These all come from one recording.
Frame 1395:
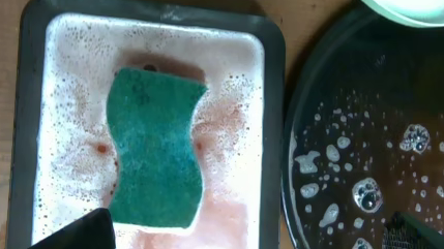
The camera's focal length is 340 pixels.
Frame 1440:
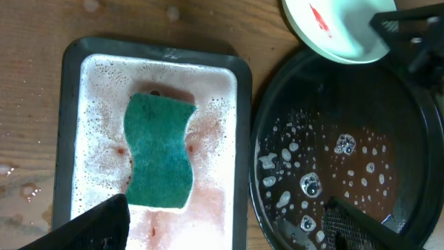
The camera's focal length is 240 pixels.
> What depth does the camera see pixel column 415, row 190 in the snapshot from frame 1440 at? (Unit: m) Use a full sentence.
The camera depth at pixel column 415, row 190 in the snapshot from frame 1440 is 0.388m.
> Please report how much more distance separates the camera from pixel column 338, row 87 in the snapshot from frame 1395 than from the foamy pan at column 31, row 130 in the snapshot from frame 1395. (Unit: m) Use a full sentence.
The range offset of pixel column 338, row 87 in the snapshot from frame 1395 beyond the foamy pan at column 31, row 130 in the snapshot from frame 1395 is 0.063m.
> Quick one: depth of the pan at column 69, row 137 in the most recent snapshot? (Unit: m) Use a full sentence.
The pan at column 69, row 137 in the most recent snapshot is at a depth of 0.244m.
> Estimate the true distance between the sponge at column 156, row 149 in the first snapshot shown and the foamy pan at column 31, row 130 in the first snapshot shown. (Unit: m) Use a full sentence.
The straight-line distance between the sponge at column 156, row 149 in the first snapshot shown and the foamy pan at column 31, row 130 in the first snapshot shown is 0.090m.
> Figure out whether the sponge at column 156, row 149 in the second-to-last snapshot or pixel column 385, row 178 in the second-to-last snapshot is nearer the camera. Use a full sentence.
When pixel column 385, row 178 in the second-to-last snapshot and the sponge at column 156, row 149 in the second-to-last snapshot are compared by distance to the camera, the closer is the sponge at column 156, row 149 in the second-to-last snapshot.
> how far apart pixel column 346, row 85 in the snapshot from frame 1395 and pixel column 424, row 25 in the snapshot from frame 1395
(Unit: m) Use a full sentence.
distance from pixel column 346, row 85 in the snapshot from frame 1395 to pixel column 424, row 25 in the snapshot from frame 1395 is roughly 0.090m
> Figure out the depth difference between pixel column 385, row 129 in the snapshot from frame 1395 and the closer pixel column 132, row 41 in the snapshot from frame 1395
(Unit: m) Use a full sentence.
Pixel column 385, row 129 in the snapshot from frame 1395 sits deeper in the scene than pixel column 132, row 41 in the snapshot from frame 1395, by 0.060m.
